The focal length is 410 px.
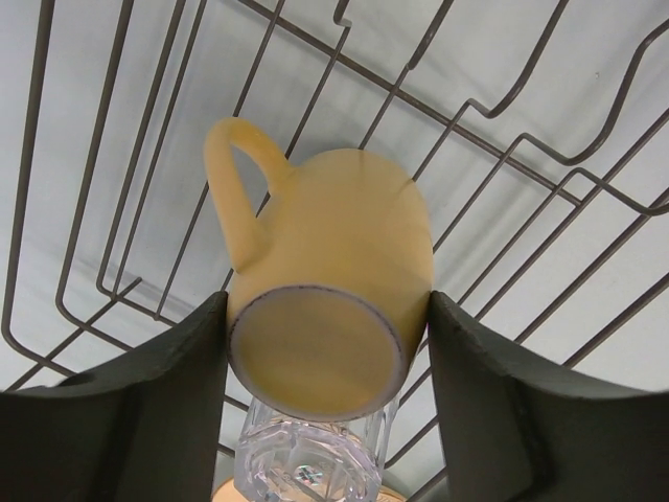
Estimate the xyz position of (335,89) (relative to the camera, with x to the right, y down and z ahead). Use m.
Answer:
(-0.002, -0.082, 0.203)

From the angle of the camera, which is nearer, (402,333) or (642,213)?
(402,333)

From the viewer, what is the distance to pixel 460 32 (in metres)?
0.185

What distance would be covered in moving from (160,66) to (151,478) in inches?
7.78

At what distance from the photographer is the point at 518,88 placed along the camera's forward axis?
19.2 centimetres

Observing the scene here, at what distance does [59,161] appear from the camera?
0.793ft

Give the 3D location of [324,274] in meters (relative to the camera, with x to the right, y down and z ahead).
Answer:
(-0.004, 0.006, 0.116)

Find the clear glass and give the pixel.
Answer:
[308,460]

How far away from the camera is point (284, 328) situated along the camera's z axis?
0.121 metres

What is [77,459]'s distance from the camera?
0.189ft

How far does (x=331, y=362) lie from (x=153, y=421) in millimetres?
60

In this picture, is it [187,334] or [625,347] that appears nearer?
[187,334]

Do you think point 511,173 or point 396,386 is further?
point 511,173

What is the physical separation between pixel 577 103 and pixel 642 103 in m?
0.029

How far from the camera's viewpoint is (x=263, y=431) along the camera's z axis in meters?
0.178

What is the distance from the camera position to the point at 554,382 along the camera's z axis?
0.069 meters

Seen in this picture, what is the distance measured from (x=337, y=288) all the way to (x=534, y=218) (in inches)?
6.03

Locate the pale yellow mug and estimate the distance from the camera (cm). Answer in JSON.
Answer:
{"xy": [335, 272], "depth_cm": 11.7}

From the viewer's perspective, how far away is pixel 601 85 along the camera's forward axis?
0.188 metres
